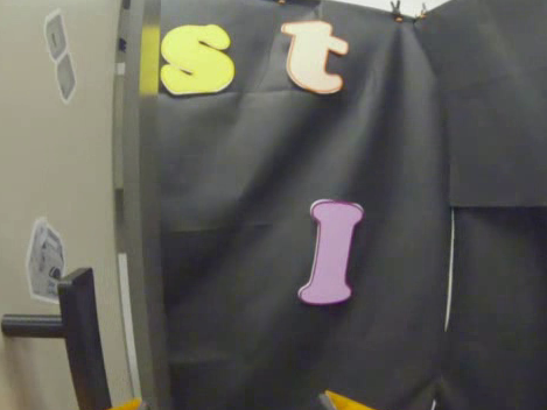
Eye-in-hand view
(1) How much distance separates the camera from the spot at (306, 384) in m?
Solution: About 0.87 m
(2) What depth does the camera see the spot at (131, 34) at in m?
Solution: About 0.32 m
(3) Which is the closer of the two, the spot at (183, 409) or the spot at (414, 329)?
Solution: The spot at (183, 409)
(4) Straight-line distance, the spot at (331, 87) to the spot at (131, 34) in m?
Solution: About 0.73 m
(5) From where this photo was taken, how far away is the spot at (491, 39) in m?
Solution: About 0.74 m
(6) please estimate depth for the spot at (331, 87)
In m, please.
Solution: About 0.96 m
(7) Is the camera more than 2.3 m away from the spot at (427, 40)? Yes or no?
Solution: No
